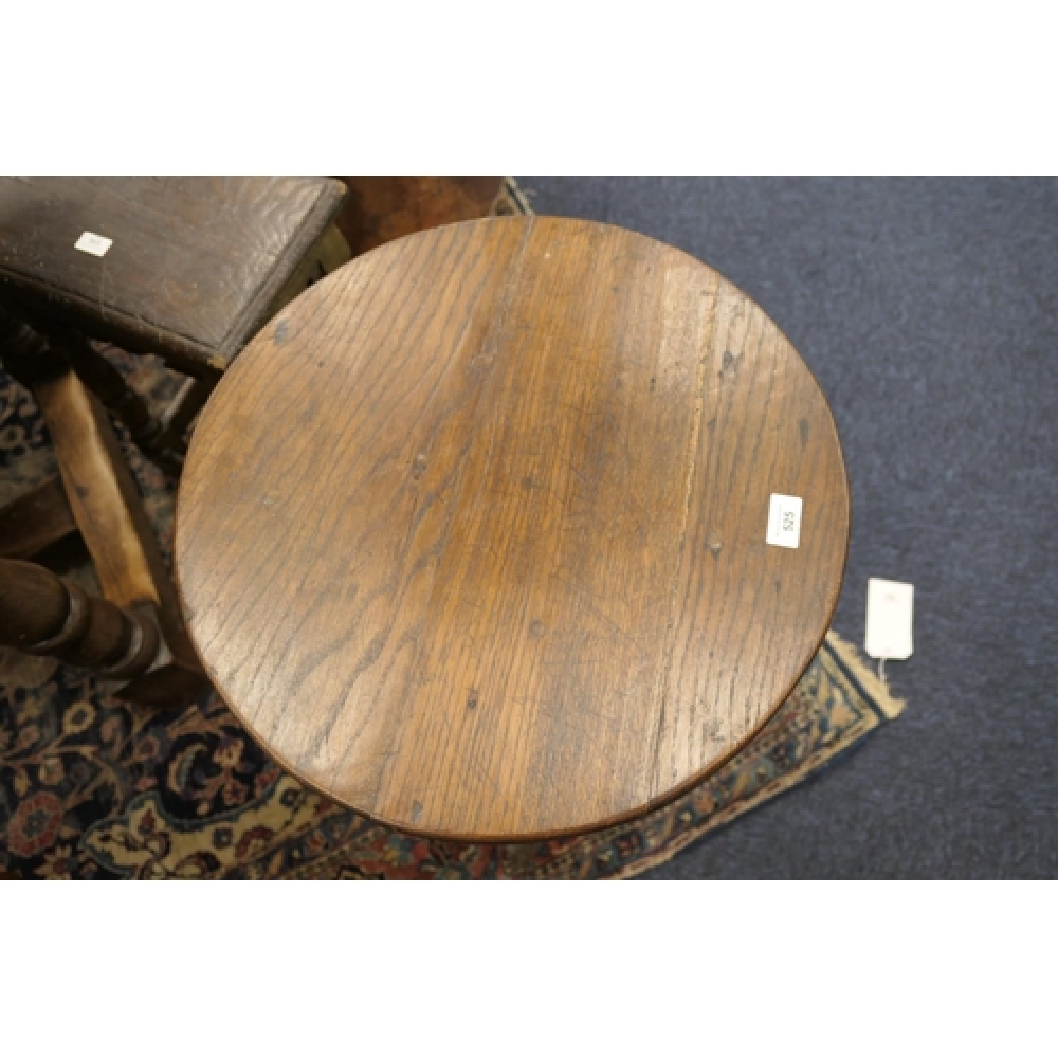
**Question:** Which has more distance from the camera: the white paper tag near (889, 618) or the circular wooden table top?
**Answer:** the white paper tag

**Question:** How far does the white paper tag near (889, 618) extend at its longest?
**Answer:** about 7.2 cm

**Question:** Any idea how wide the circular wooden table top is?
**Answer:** about 44.8 cm

